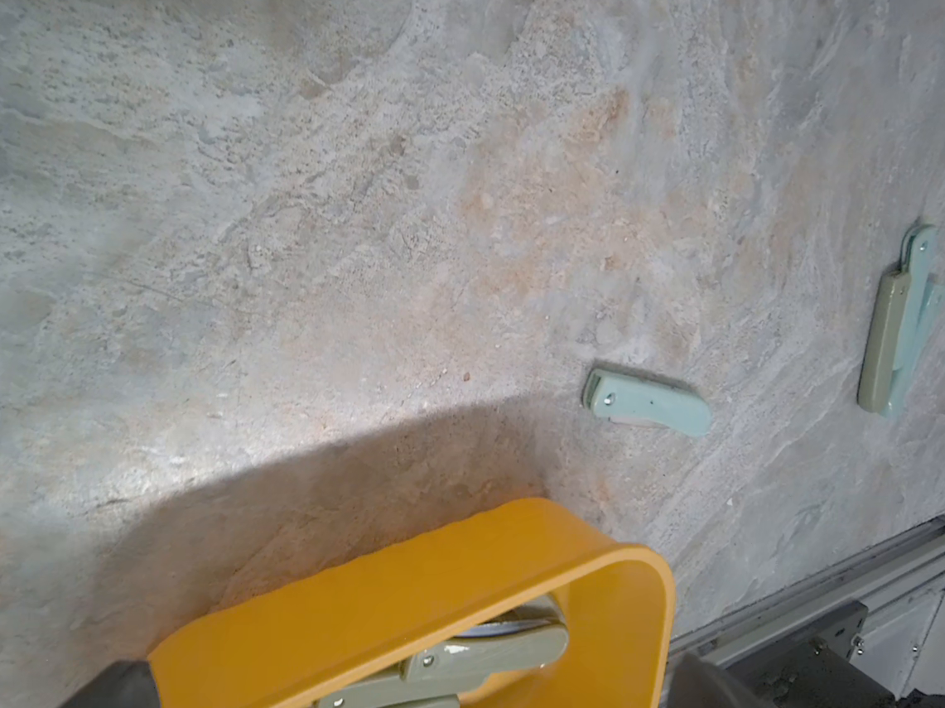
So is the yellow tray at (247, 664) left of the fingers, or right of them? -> left
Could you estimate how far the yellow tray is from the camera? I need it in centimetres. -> 18.7 cm
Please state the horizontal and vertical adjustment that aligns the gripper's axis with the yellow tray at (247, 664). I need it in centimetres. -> left 5.7 cm and down 8.0 cm
